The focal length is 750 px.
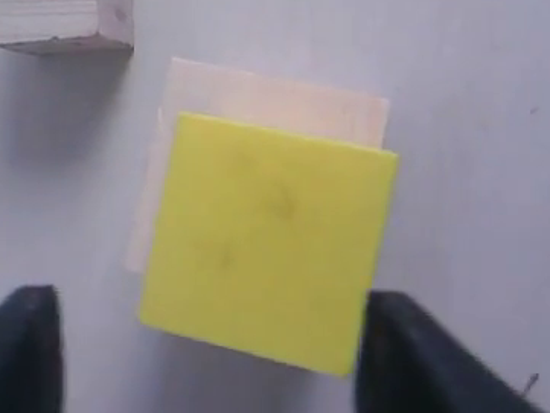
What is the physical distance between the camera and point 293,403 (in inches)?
13.59

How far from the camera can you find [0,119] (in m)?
0.349

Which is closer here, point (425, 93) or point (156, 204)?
point (156, 204)

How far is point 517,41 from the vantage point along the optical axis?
1.047ft

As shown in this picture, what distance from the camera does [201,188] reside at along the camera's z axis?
0.651ft

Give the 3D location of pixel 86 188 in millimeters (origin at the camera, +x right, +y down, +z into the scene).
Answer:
(-89, -8, 347)

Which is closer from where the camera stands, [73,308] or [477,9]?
[477,9]

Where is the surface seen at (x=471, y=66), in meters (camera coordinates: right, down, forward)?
(0.083, -0.059, 0.322)

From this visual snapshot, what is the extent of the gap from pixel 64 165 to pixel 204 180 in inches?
6.71

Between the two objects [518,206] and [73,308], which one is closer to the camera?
[518,206]

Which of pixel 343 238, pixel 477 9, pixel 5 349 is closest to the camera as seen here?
pixel 5 349

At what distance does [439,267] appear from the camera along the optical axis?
332 millimetres

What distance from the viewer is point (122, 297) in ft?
1.149

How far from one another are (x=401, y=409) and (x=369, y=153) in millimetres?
100

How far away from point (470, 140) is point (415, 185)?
2.9 centimetres

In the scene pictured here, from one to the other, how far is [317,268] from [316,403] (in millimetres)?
163

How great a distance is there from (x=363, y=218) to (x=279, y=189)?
22 millimetres

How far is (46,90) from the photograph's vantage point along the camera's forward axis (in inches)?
13.59

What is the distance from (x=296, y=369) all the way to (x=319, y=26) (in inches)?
6.00

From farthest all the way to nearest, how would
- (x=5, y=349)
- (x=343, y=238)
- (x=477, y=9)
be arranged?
(x=477, y=9) > (x=343, y=238) > (x=5, y=349)

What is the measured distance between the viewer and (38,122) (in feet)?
1.139

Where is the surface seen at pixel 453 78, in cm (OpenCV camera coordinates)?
(7.5, -5.5, 32.4)

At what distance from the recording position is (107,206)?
347 mm
